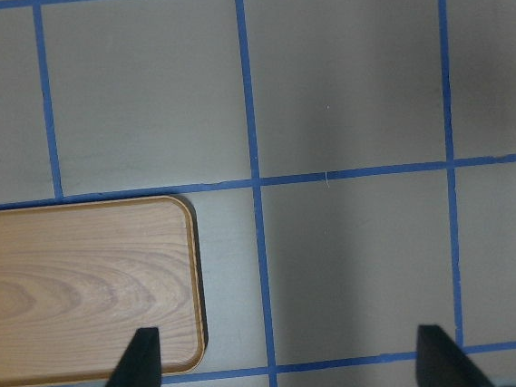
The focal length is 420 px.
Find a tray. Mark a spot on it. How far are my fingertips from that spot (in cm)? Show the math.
Where the fingertips would meet: at (285, 335), depth ≈ 16.0 cm
Tray: at (62, 281), depth ≈ 51.9 cm
Forward = object depth − fingertip depth = 51.9 − 16.0 = 35.9 cm
Right of the fingertips ≈ -25.0 cm
Down from the fingertips ≈ 6.3 cm
Straight-line distance = √(forward² + right² + down²) = √(35.9² + (-25.0)² + 6.3²) = 44.2 cm
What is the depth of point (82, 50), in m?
0.504
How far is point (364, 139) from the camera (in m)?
0.515
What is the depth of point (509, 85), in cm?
51.3
